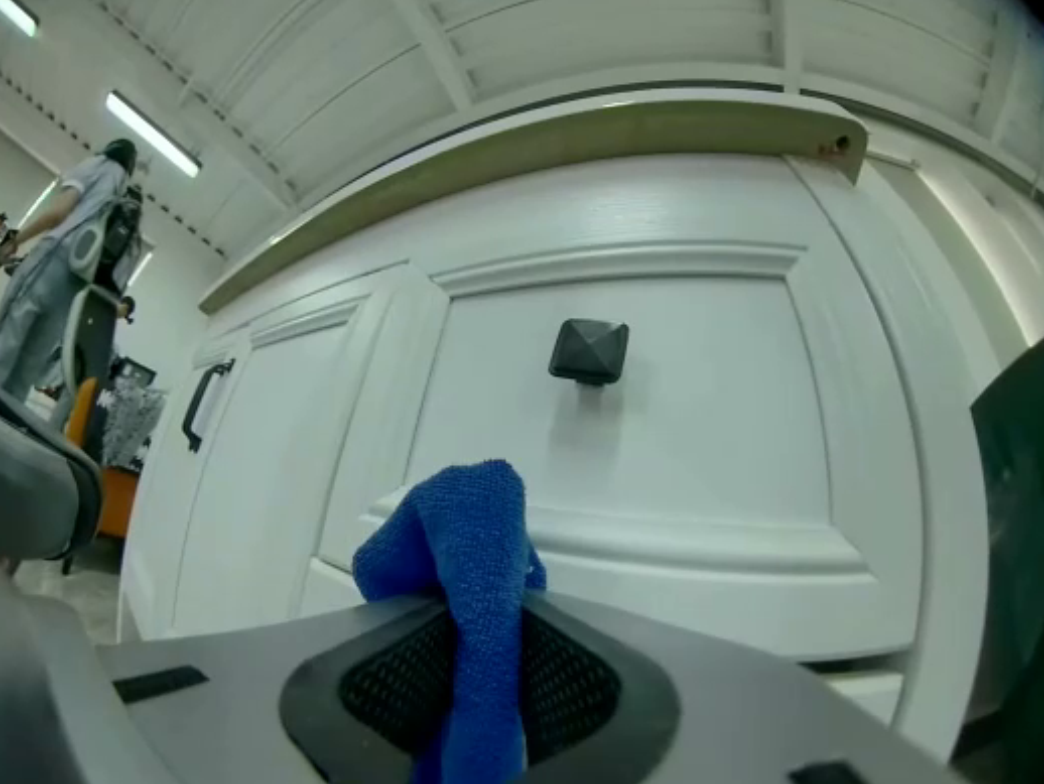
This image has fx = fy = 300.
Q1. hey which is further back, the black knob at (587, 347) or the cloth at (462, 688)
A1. The black knob.

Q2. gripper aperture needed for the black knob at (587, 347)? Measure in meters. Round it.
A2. 0.03 meters wide.

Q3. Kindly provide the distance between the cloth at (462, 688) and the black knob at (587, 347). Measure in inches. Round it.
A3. Somewhere around 5 inches.

